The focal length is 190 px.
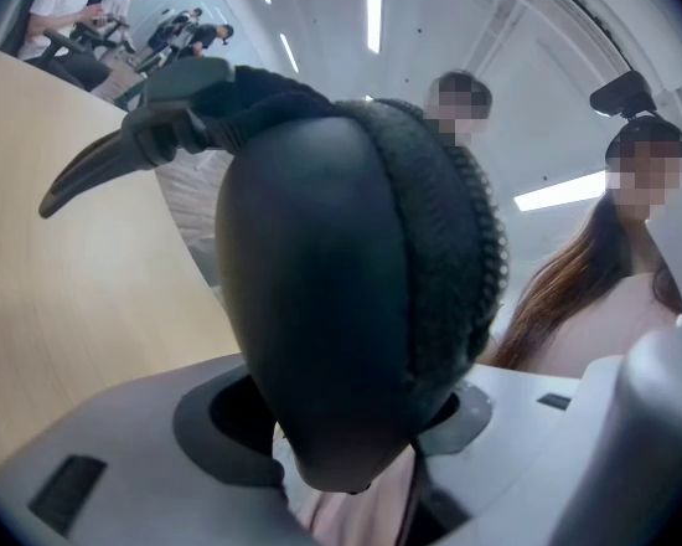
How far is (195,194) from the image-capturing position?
1654mm

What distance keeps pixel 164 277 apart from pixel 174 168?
90.46 inches

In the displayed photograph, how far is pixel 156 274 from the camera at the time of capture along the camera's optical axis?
25.3 centimetres

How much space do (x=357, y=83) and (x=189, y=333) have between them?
494.9 centimetres

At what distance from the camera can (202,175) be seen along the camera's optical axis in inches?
79.10

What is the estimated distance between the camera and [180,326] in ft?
0.824

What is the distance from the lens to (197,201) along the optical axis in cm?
163.7

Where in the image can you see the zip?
(494, 240)

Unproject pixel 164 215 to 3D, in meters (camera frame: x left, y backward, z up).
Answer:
(0.418, -0.327, 0.129)

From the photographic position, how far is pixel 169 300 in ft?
0.837

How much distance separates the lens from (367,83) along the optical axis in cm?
287.1

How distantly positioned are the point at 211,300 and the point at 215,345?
0.101m

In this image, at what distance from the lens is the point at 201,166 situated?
2085mm

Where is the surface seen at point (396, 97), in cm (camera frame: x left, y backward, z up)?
(-112.8, -271.1, 339.0)
